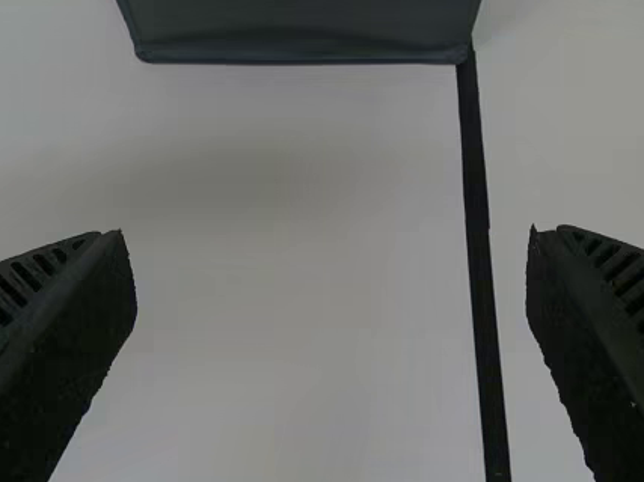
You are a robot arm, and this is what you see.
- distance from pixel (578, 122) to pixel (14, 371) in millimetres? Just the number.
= 508
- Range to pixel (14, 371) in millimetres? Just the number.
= 80
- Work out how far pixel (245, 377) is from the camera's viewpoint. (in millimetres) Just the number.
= 428
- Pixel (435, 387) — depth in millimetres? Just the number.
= 420
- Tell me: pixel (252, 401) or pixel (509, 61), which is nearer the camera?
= pixel (252, 401)
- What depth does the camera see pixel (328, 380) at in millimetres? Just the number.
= 424
